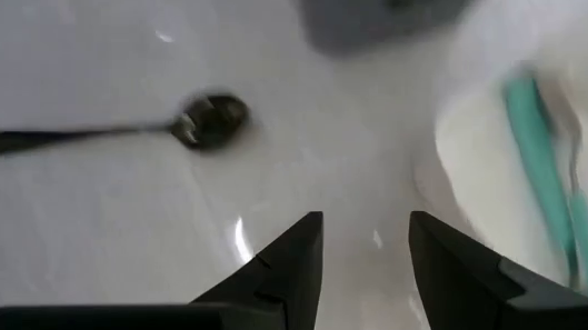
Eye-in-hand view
- Estimate how much forward motion is left before the fingertips draw even with the teal handle near <524, 102>.
(a) 77 mm (b) 141 mm (c) 22 mm (d) 41 mm
- (b) 141 mm
- I need to point straight at the teal handle near <524, 102>. How much left/right, how much up/down?
(a) 109 mm to the right, 14 mm up (b) 109 mm to the left, 14 mm up
- (a) 109 mm to the right, 14 mm up
- sideways + vertical offset from gripper axis to the silver spoon near <210, 121>
(a) 93 mm to the left, 4 mm up (b) 93 mm to the right, 4 mm up
- (a) 93 mm to the left, 4 mm up
- How far forward, along the gripper's axis, is the silver spoon near <210, 121> from the tips of the jaws?
(a) 269 mm (b) 128 mm (c) 566 mm (d) 61 mm
- (b) 128 mm
